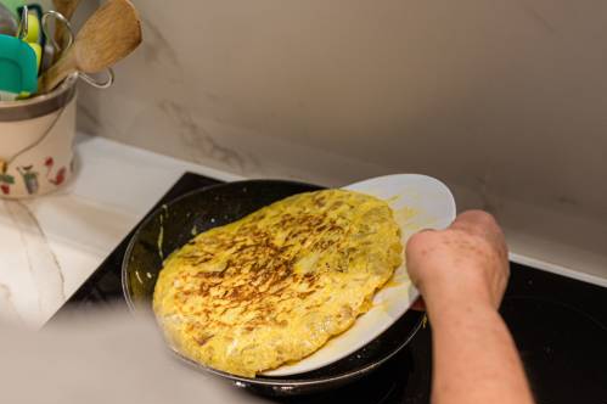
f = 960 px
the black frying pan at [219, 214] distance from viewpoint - 41.2 inches.
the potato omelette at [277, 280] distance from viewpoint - 36.0 inches.
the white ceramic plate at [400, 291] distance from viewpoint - 33.2 inches.
